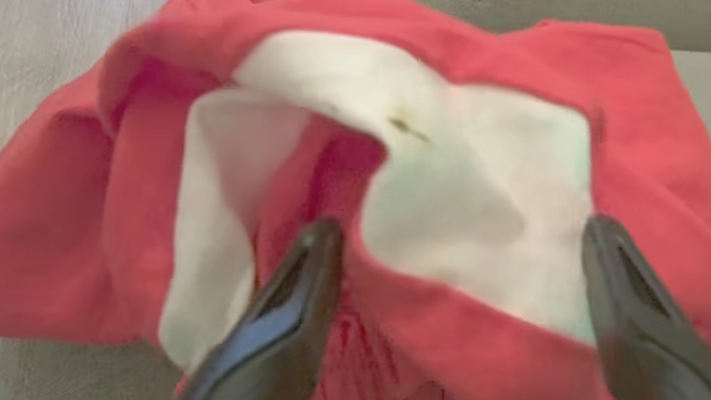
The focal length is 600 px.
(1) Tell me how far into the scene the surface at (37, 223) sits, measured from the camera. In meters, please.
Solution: 0.16
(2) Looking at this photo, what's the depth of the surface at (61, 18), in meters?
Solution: 0.82
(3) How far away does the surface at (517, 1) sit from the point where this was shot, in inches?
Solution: 18
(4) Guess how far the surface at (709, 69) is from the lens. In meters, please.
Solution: 0.38
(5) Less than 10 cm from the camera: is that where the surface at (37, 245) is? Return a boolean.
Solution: false
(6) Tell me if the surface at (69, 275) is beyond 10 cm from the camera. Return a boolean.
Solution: true
